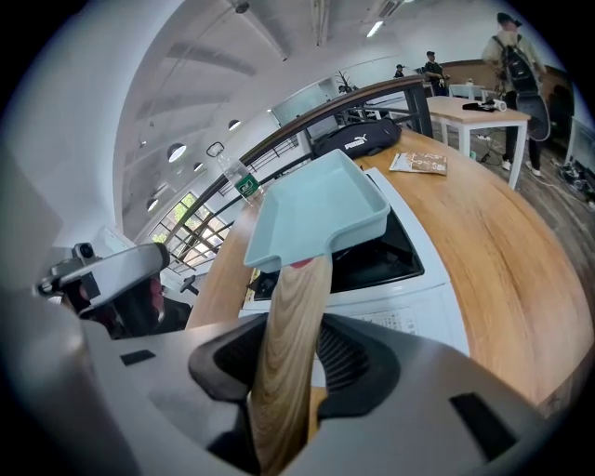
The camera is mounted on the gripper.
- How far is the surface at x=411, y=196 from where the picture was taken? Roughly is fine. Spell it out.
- twenty-five centimetres
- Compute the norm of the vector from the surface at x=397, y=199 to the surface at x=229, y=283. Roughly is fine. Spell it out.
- forty-six centimetres
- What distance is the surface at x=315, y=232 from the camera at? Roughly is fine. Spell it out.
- sixteen centimetres
